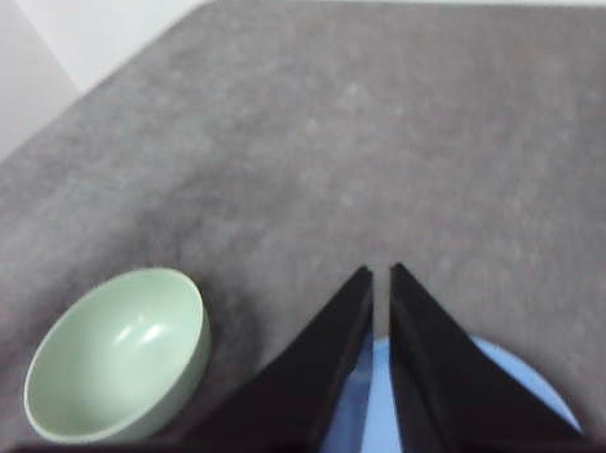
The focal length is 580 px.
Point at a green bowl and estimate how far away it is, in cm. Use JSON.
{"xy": [118, 374], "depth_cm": 49.2}
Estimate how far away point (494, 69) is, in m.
0.701
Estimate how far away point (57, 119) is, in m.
0.884
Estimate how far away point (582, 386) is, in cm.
38.9
